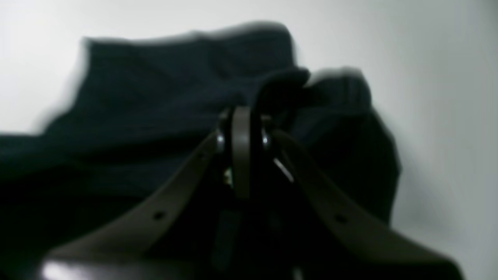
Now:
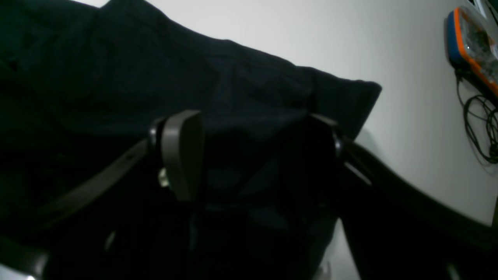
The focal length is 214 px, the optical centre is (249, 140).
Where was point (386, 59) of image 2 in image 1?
[468, 134]
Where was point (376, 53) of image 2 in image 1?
[446, 130]
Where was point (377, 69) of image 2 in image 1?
[456, 157]
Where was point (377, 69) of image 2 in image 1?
[455, 158]
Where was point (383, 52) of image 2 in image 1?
[457, 125]
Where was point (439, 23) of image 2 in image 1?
out of view
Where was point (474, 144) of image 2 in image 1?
out of view
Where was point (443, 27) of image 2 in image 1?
out of view
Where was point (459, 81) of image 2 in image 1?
out of view
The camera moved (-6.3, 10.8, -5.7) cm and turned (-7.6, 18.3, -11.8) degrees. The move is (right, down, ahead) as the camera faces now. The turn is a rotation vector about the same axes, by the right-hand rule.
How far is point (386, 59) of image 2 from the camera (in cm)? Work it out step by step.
In image 1: (468, 134)
Lens distortion: small
With the camera's turn undone = (468, 134) rotated by (7.6, -18.3, 11.8) degrees = (360, 139)
Disparity in y = 139 − 59 = 80 px
Pixels from centre = 139 − 140 = -1 px
Depth = (focal length × move down − pixels from centre × move ahead) / disparity = (214 × 10.8 − (-1) × (-5.7)) / 80 = (2311.2 − 5.7) / 80 = 2305.5 / 80 = 28.8 cm
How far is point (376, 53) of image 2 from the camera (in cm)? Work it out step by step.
In image 1: (446, 130)
Lens distortion: small
With the camera's turn undone = (446, 130) rotated by (7.6, -18.3, 11.8) degrees = (347, 133)
Disparity in y = 133 − 53 = 80 px
Pixels from centre = 133 − 140 = -7 px
Depth = (focal length × move down − pixels from centre × move ahead) / disparity = (214 × 10.8 − (-7) × (-5.7)) / 80 = (2311.2 − 39.9) / 80 = 2271.3 / 80 = 28.4 cm
